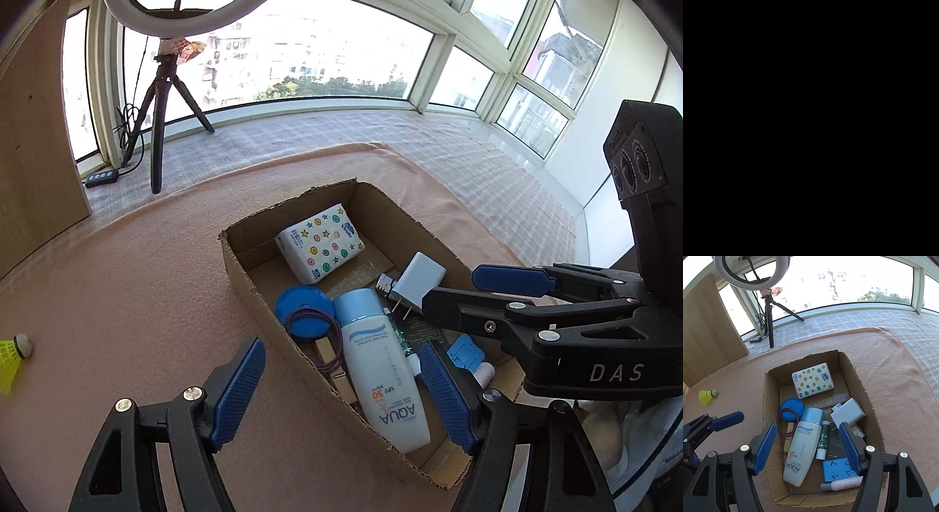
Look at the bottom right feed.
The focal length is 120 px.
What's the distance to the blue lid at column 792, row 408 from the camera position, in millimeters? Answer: I'd say 231 mm.
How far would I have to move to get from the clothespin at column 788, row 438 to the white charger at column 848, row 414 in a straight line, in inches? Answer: roughly 4.6 in
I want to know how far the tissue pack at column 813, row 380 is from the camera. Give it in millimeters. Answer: It's about 237 mm away.
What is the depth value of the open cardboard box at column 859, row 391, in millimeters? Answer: That's 197 mm.
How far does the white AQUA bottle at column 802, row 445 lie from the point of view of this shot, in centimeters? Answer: Maybe 17.9 cm.
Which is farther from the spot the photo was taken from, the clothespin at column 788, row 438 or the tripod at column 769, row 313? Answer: The more distant is the tripod.
